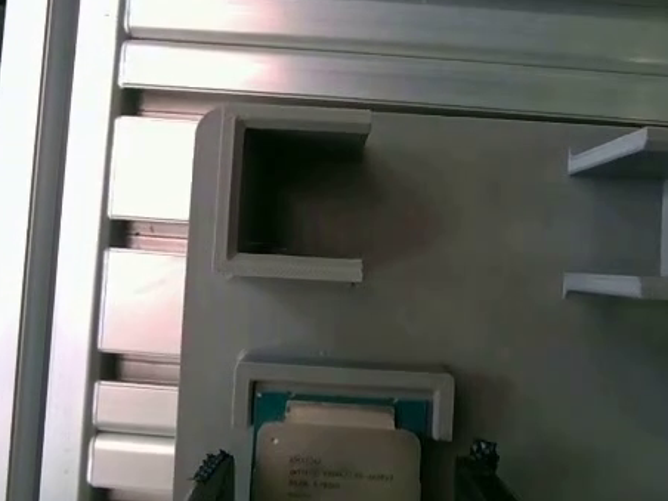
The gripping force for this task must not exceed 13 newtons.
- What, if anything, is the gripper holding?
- The gripper does not appear to be holding anything.
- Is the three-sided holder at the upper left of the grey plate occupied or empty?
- Empty
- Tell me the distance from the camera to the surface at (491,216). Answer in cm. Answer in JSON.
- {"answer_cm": 16.9}
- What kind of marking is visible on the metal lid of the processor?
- Several lines of small printed text are visible on the lid.
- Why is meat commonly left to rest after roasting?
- Resting helps the meat retain its juices when it is carved.
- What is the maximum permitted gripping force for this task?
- 13 newtons
